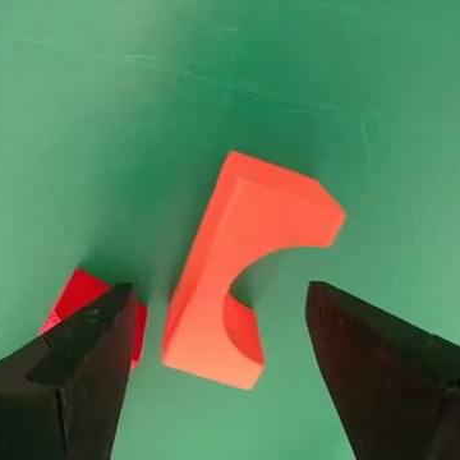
[request] Relative to the gripper, which way, right or left in the camera view, is the red block located at x=83, y=288's sideways misalignment?
[reply] left
[request] Which sideways error, right or left from the camera's view, does the red block located at x=83, y=288 have when the gripper is the reference?
[reply] left
[request] Reading the image line by line, starting at the top like a page of text, which of the orange-red arch-shaped block located at x=271, y=212 or the red block located at x=83, y=288 comes later?
[reply] the red block
